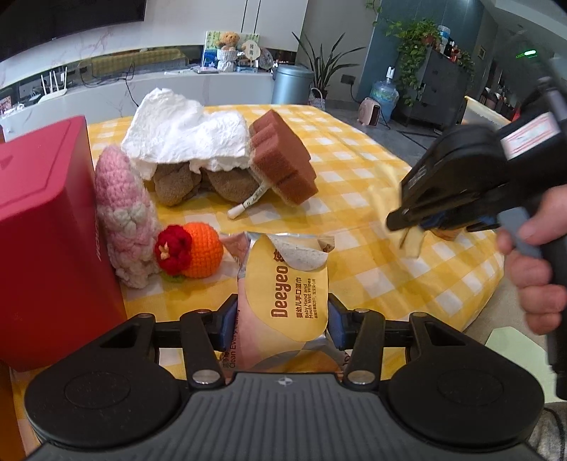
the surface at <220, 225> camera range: 0.24 m
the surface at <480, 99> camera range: 2.57 m
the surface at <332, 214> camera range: 0.28 m
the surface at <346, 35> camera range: 1.64 m
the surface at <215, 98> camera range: 1.39 m
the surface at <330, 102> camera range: 2.04 m
